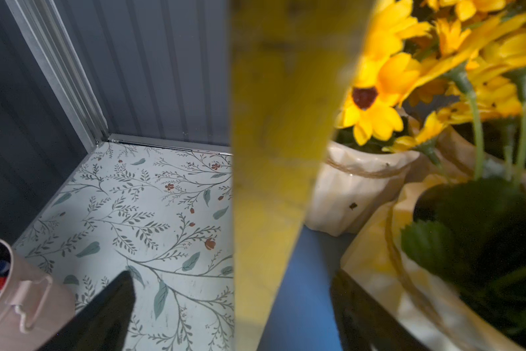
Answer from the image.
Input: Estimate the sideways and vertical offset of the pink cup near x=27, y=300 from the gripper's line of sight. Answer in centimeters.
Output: Move the gripper 18.0 centimetres left and 10.8 centimetres down.
